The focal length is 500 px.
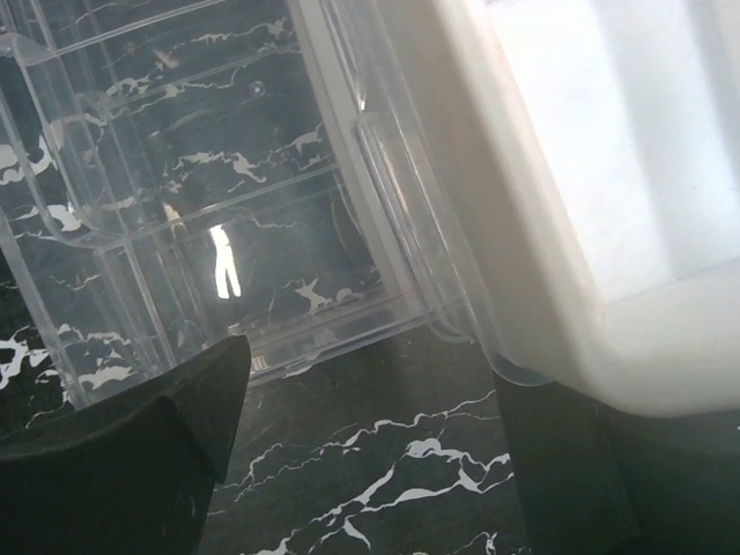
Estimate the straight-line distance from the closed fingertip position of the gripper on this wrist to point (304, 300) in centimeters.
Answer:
14.6

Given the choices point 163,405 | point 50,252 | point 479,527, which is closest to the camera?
point 163,405

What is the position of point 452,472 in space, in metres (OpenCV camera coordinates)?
(0.050, 0.117, 0.300)

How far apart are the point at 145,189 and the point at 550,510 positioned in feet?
0.860

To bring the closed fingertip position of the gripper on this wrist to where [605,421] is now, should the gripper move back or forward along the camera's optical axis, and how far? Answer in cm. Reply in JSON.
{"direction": "back", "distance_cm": 6.5}

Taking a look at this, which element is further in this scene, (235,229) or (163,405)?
(235,229)

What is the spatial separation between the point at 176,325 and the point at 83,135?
0.383 ft

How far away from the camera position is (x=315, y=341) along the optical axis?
291 mm

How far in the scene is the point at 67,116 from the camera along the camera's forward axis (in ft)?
0.911

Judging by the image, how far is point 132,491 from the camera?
7.9 centimetres

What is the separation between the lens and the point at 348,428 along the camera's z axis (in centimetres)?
29.4

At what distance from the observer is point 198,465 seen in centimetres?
10.7

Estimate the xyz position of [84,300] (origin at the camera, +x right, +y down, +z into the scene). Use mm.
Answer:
(-159, 13, 280)

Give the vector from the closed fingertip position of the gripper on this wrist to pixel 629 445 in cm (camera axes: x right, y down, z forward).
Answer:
(3.7, 0.3, -7.9)

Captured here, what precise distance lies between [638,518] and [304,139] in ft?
0.849

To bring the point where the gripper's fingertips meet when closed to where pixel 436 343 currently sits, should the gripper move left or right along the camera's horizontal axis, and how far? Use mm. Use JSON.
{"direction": "right", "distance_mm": 39}

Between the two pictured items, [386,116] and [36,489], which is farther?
[386,116]

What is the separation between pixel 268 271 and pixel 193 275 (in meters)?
0.042

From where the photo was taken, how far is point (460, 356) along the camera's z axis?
299 millimetres

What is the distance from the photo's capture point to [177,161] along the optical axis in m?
0.283

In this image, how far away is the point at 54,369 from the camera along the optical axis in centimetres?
28.0

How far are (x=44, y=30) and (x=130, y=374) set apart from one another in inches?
7.67

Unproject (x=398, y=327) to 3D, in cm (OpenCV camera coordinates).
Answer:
(1.7, 3.0, 29.5)

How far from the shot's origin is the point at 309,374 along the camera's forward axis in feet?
0.957

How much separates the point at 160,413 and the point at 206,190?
0.215 meters

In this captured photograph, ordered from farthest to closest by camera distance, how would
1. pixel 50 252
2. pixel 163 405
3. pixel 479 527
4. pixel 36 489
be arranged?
pixel 479 527
pixel 50 252
pixel 163 405
pixel 36 489

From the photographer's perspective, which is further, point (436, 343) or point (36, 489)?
point (436, 343)
